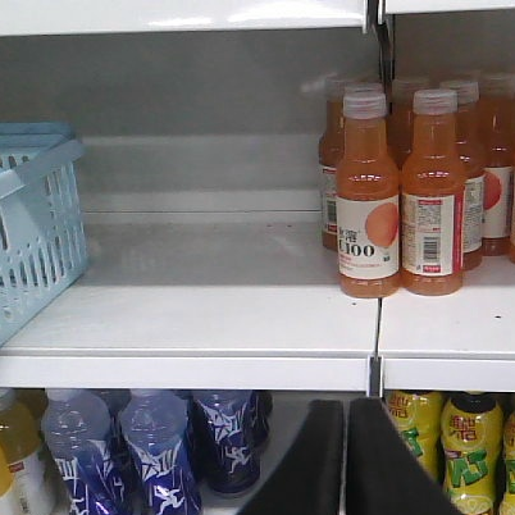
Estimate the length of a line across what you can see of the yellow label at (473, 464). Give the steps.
Actual span ≈ 5.4 cm
Edges: (445, 463), (495, 466)
Apparent span = sqrt((495 - 445)^2 + (466 - 463)^2) = 50 px
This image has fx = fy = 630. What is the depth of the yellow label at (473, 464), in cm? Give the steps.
Distance from the camera = focal length * actual span / apparent span = 630 * 5.4 / 50 = 68.0 cm
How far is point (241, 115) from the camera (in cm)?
81.3
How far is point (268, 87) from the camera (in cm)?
79.6
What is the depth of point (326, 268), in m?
0.718
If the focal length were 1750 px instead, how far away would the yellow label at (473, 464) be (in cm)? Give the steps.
Distance from the camera = focal length * actual span / apparent span = 1750 * 5.4 / 50 = 189.0 cm
